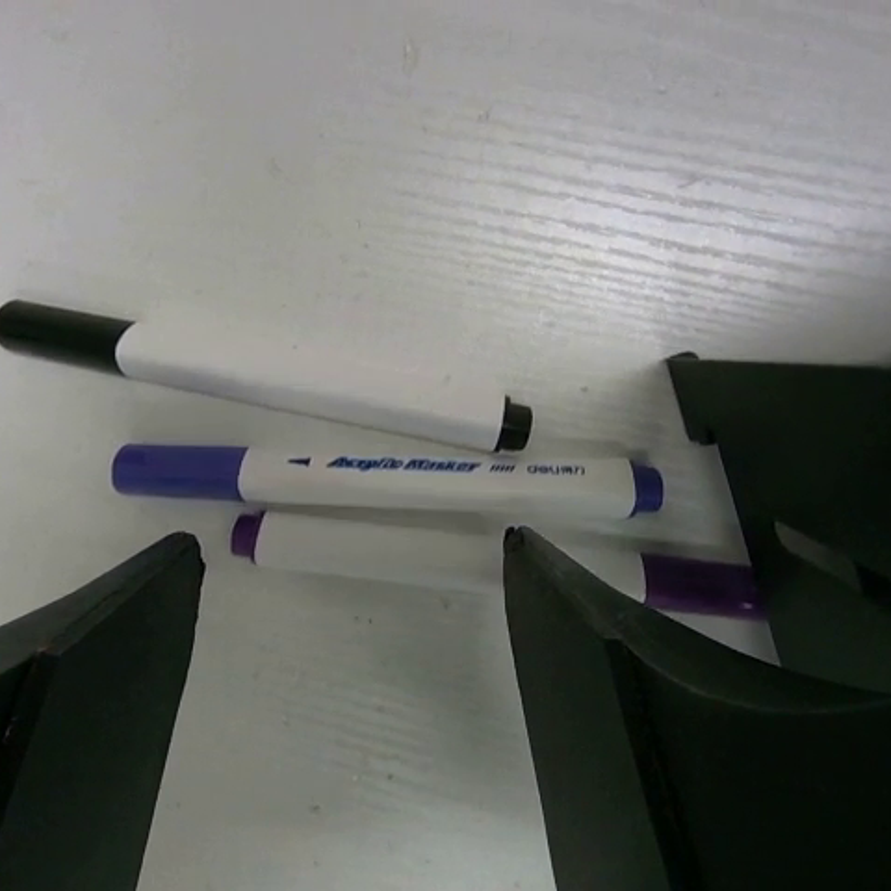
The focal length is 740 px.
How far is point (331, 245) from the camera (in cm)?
16.3
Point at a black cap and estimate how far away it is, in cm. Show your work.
Position in the image: (515, 418)
Edges: (510, 449), (521, 402)
Span in the image = √((521 − 510)² + (449 − 402)²) = 48 px
Actual span ≈ 1.1 cm
Distance = focal length × actual span / span in the image = 740 × 1.1 / 48 = 17.0 cm
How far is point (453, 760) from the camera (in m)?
0.177
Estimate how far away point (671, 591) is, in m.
0.162
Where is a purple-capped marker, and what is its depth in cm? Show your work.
Position in the image: (474, 483)
Edges: (112, 474), (663, 492)
Span in the image = √((663 − 112)² + (492 − 474)²) = 551 px
Actual span ≈ 12.1 cm
Distance = focal length × actual span / span in the image = 740 × 12.1 / 551 = 16.3 cm
